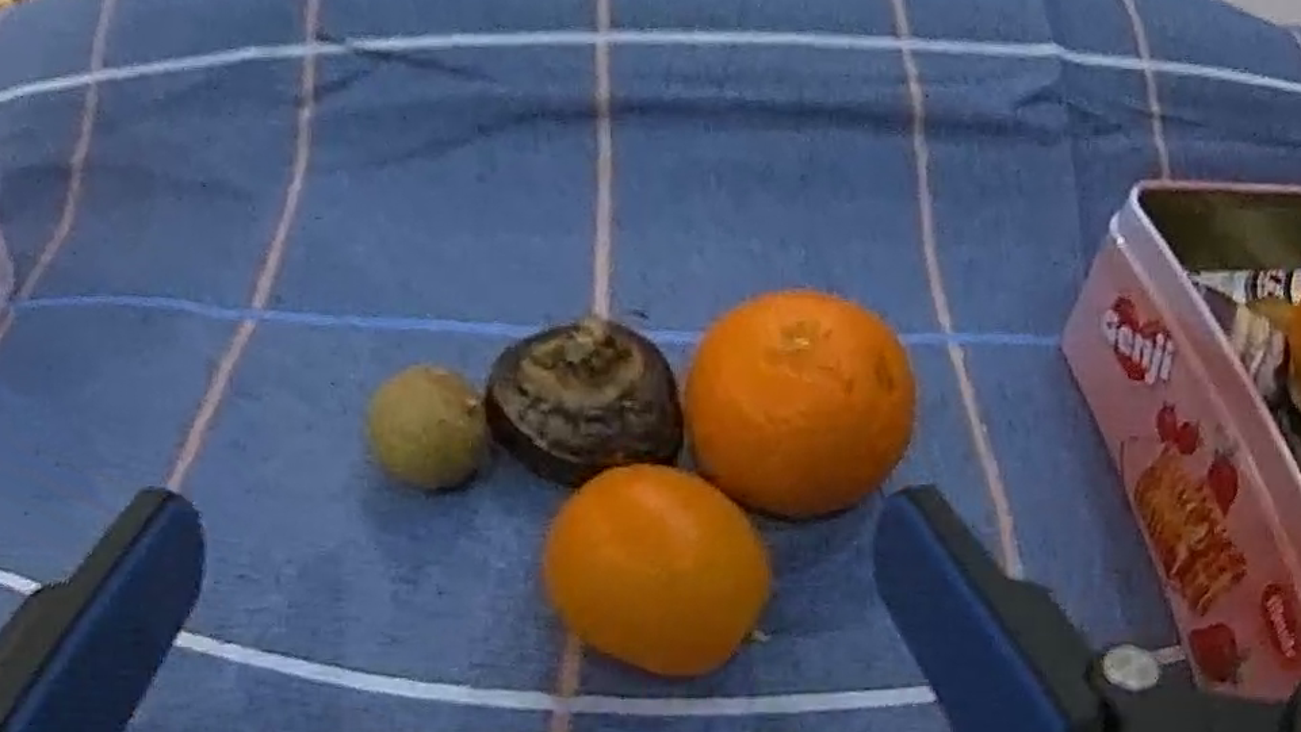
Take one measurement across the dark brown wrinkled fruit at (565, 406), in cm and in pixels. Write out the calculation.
Actual size ≈ 3.9 cm
Edges: (489, 425), (674, 379)
Size in the image = √((674 - 489)² + (425 - 379)²) = 191 px
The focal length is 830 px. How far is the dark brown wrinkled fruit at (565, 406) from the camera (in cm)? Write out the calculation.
Depth = focal length · actual size / size in the image = 830 · 3.9 / 191 = 16.9 cm
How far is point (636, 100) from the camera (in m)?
0.23
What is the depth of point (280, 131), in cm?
24.7
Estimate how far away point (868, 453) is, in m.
0.14
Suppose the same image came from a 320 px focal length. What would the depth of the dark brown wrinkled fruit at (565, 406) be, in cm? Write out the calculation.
Depth = focal length · actual size / size in the image = 320 · 3.9 / 191 = 6.5 cm
